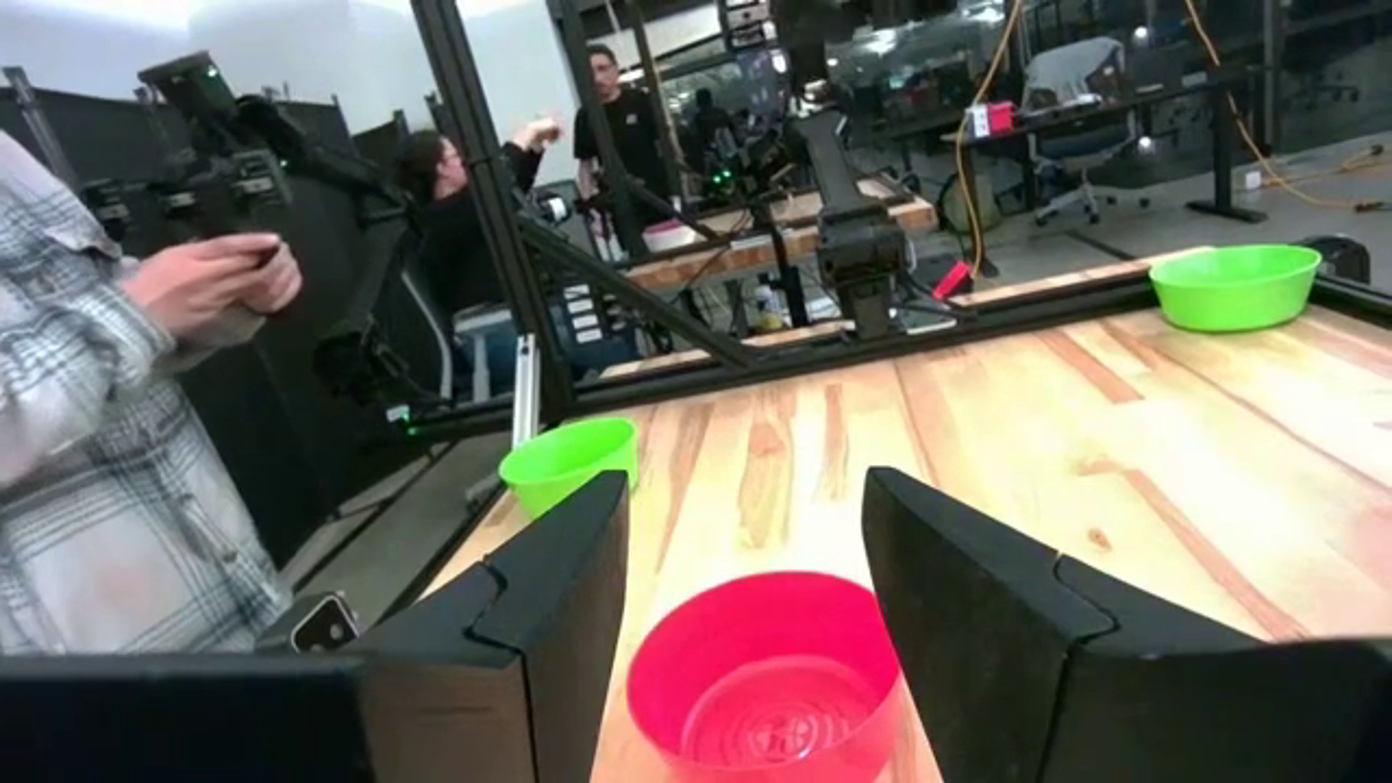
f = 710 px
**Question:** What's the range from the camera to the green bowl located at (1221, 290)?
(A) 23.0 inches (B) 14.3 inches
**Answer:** A

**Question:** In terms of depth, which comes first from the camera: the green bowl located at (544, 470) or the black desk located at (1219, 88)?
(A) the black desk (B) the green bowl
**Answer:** B

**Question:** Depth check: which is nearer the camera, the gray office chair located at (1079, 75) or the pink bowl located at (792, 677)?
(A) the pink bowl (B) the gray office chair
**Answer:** A

